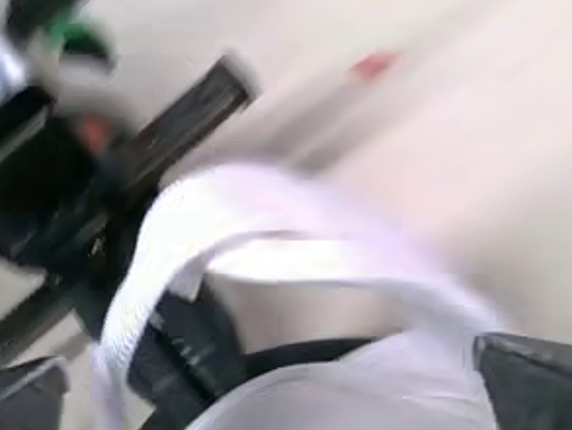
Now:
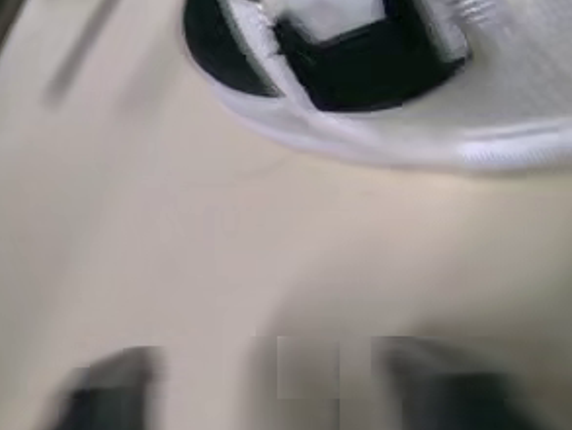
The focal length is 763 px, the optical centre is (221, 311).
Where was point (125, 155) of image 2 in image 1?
out of view
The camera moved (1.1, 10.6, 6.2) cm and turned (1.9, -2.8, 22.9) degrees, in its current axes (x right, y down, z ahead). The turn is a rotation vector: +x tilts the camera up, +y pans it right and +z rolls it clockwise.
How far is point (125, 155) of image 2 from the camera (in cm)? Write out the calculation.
Same point in image 1: out of view, so can't triangulate
Depth ≈ 17.9 cm
